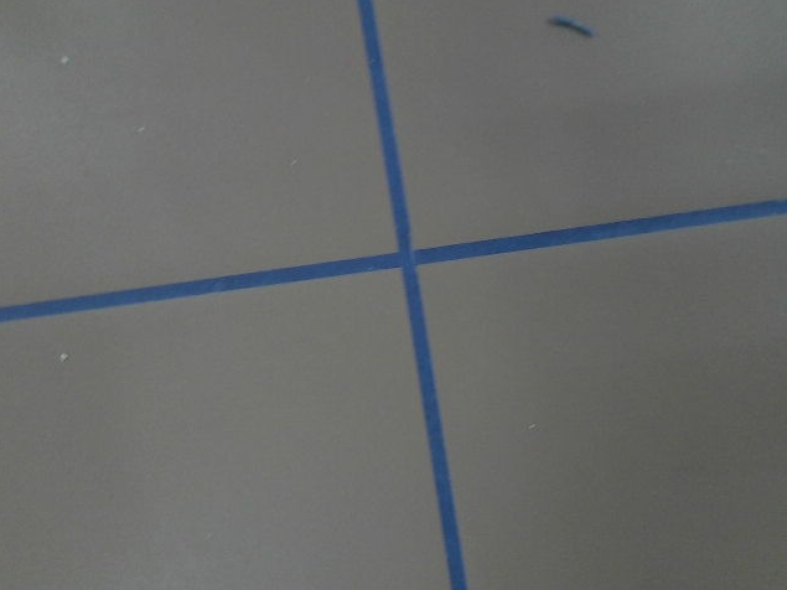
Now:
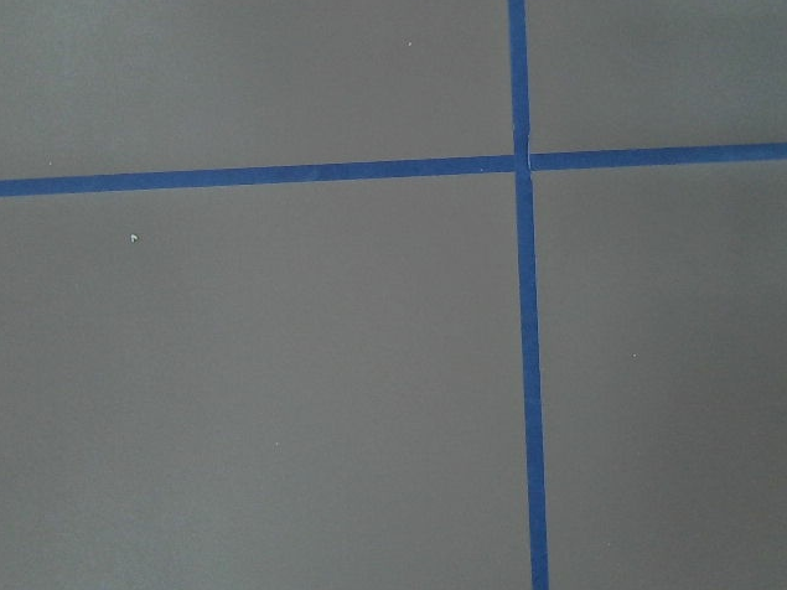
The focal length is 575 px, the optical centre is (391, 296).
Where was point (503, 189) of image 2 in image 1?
[392, 283]
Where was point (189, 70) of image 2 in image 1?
[102, 203]
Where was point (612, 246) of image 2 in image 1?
[497, 326]
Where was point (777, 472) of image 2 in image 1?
[677, 526]
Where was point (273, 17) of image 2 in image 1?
[173, 150]
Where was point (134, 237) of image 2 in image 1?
[62, 356]
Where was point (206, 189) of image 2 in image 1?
[124, 308]
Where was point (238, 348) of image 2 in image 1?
[163, 452]
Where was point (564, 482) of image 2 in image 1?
[476, 553]
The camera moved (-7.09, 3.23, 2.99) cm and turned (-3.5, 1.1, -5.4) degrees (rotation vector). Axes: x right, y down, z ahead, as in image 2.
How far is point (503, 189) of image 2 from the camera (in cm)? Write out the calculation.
In image 1: (392, 283)
Lens distortion: small
With the camera's turn undone = (392, 283) rotated by (3.5, -1.1, 5.4) degrees = (384, 247)
Shift in x = 384 - 503 = -119 px
Pixels from centre = 384 - 391 = -7 px
Depth = (focal length * move right - pixels from centre * move ahead) / shift = (575 * (-7.09) - (-7) * 2.99) / (-119) = (-4076.75 - (-20.93)) / (-119) = -4055.82 / (-119) = 34.1 cm
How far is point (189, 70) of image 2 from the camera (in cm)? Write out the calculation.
In image 1: (102, 203)
Lens distortion: small
With the camera's turn undone = (102, 203) rotated by (3.5, -1.1, 5.4) degrees = (96, 137)
Shift in x = 96 - 189 = -93 px
Pixels from centre = 96 - 391 = -295 px
Depth = (focal length * move right - pixels from centre * move ahead) / shift = (575 * (-7.09) - (-295) * 2.99) / (-93) = (-4076.75 - (-882.05)) / (-93) = -3194.7 / (-93) = 34.4 cm
